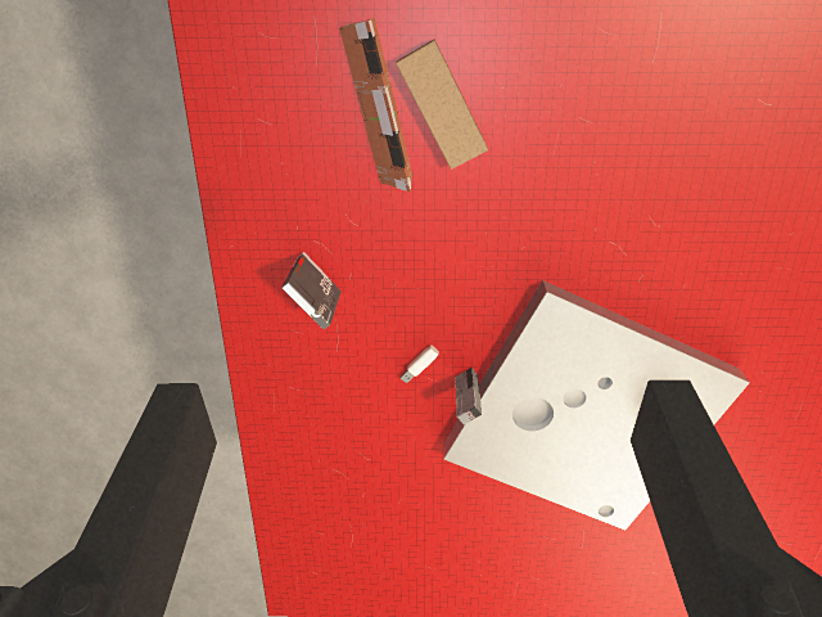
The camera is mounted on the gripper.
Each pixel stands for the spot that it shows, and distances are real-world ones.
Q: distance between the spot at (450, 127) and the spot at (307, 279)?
0.17 metres.
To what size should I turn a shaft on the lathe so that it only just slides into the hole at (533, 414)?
0.04 metres.
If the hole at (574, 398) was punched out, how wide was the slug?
0.02 metres.
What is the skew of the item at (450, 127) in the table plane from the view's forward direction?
33°.
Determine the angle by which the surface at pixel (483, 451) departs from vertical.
90°.
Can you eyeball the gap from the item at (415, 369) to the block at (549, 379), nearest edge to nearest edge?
0.05 metres.
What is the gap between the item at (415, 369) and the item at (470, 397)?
0.03 metres.
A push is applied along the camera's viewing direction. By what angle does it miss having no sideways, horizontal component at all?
27°.
